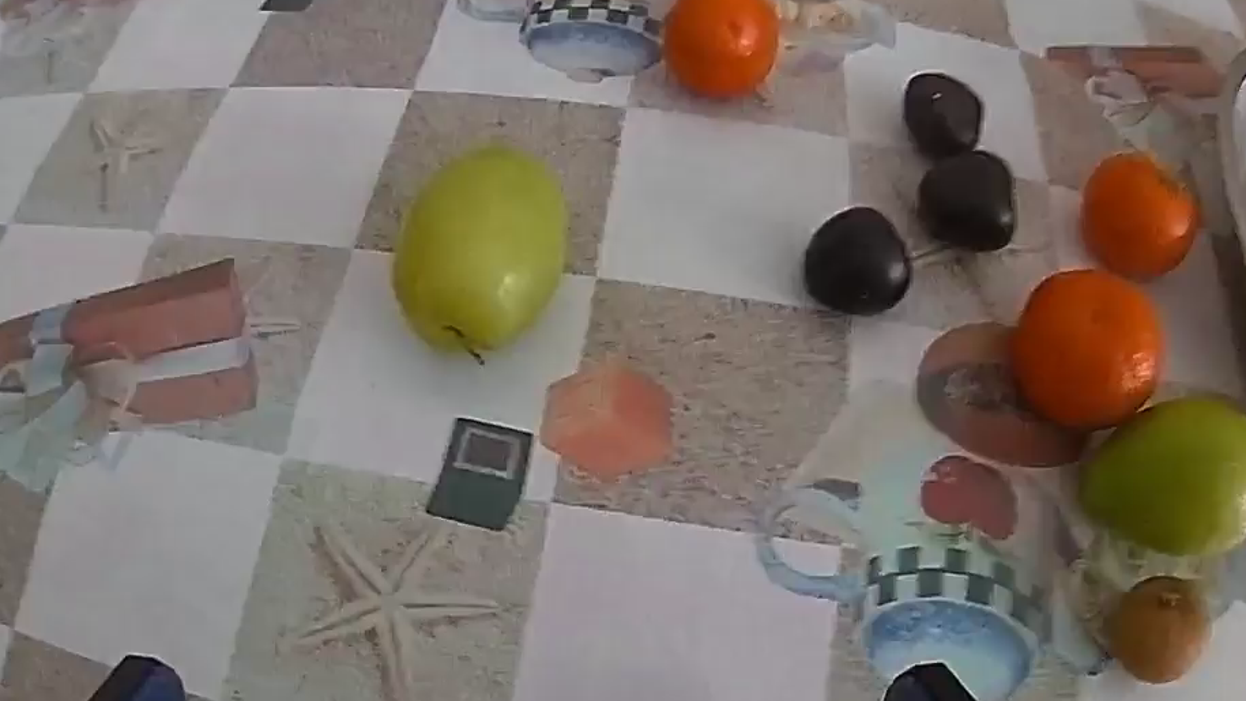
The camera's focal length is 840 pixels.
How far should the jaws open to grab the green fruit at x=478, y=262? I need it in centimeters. About 3.8 cm.
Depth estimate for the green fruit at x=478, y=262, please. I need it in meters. Estimated at 0.180 m.
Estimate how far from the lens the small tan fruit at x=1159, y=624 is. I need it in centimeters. Roughly 14.6 cm from the viewpoint.
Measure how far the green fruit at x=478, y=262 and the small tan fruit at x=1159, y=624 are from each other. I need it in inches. About 7.0 in apart.
